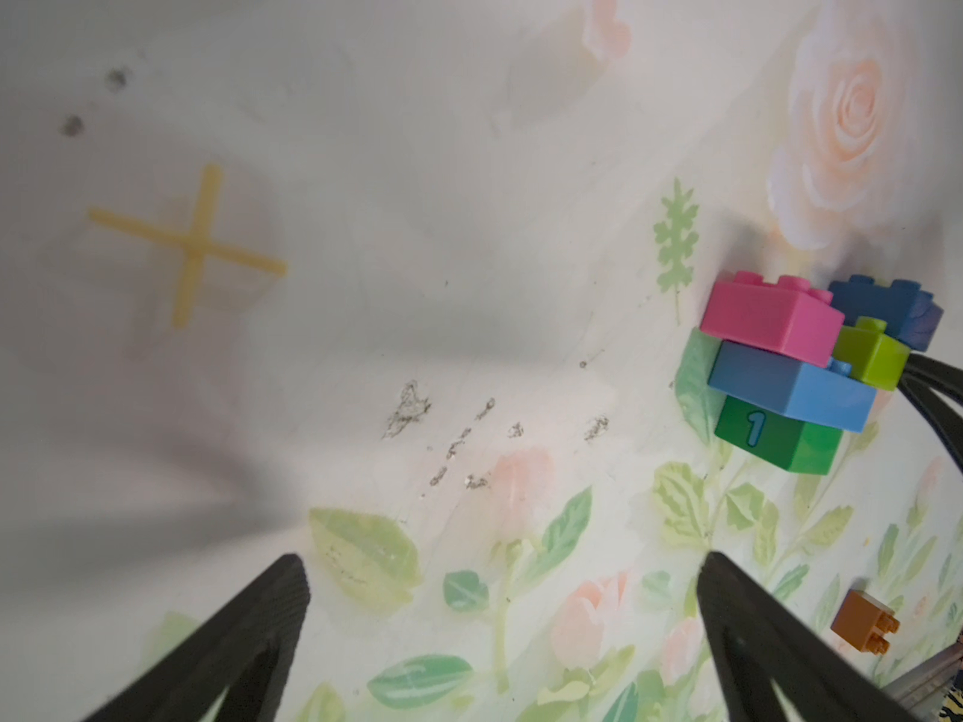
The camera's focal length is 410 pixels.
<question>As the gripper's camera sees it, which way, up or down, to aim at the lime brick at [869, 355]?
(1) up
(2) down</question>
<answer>(1)</answer>
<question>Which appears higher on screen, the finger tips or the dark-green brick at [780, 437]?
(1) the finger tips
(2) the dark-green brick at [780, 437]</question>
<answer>(2)</answer>
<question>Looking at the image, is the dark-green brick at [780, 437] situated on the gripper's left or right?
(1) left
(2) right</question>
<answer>(2)</answer>
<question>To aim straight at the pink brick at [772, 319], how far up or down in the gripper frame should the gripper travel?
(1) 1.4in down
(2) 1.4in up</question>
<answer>(2)</answer>
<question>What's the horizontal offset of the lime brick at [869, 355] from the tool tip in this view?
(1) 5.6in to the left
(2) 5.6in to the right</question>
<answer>(2)</answer>
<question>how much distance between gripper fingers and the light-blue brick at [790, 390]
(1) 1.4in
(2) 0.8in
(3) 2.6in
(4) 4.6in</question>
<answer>(4)</answer>
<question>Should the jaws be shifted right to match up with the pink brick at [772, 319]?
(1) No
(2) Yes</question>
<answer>(2)</answer>
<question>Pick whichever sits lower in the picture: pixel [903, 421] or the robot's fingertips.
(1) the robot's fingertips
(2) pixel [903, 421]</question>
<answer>(1)</answer>
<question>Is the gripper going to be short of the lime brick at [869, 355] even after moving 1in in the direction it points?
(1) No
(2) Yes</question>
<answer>(2)</answer>
